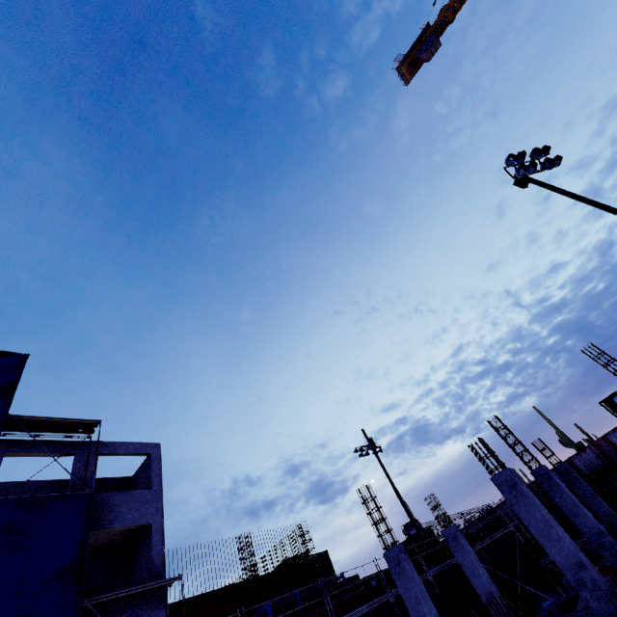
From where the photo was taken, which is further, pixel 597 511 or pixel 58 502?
pixel 597 511

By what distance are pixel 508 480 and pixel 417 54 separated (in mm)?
54592

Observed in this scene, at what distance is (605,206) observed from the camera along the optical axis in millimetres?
13438

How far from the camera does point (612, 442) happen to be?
30.0 meters

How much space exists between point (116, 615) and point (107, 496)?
5.02 m

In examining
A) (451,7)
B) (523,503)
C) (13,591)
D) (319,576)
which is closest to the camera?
(523,503)

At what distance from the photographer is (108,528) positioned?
15328 millimetres

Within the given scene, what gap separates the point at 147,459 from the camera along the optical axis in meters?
20.5

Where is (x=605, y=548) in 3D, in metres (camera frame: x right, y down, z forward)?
(10.49, 8.45, 10.88)

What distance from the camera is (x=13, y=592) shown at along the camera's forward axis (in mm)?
10930

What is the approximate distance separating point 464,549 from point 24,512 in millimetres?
18745

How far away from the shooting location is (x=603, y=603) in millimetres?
7441

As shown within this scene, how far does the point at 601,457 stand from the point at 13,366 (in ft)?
157

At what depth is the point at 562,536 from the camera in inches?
326

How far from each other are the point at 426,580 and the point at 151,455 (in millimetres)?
18704

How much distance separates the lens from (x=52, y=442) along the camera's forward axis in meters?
16.6

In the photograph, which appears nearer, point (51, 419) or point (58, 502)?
point (58, 502)

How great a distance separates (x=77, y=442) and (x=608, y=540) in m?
24.4

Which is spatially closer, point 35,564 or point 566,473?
point 35,564

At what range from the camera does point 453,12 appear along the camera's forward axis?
4309 centimetres

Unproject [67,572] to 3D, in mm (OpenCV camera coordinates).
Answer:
(-9473, 10343, 12102)

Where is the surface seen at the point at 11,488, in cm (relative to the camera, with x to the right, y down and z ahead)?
(-1663, 1005, 1725)

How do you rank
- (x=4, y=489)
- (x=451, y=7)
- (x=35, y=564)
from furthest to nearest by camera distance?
(x=451, y=7), (x=4, y=489), (x=35, y=564)
